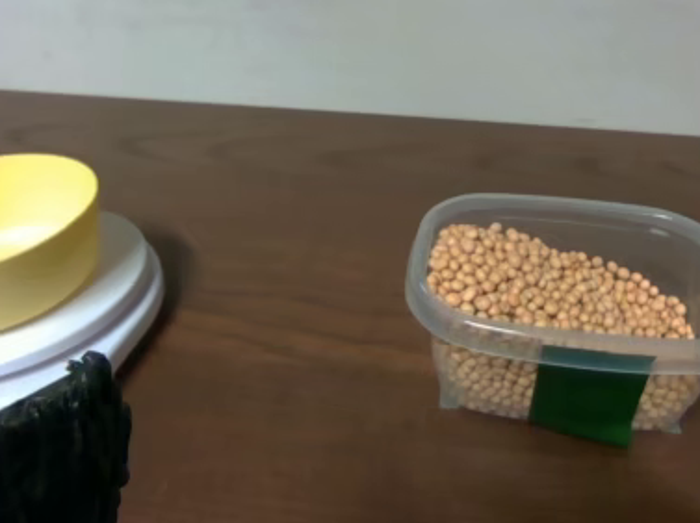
Question: To avoid a collision with the green label, should the gripper sidestep left or right?
Answer: left

Question: Would 5.5 centimetres of travel straight ahead put the fingertips short of the green label?
Answer: yep

